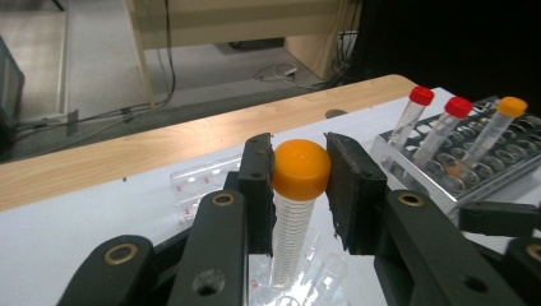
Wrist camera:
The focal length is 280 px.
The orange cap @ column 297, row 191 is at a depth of 9.6 cm.
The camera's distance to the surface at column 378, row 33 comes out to 136.3 cm.
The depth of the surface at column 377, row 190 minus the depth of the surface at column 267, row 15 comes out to -145.2 cm.
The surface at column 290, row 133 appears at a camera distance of 41.1 cm.
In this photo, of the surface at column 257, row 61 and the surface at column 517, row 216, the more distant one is the surface at column 257, row 61.
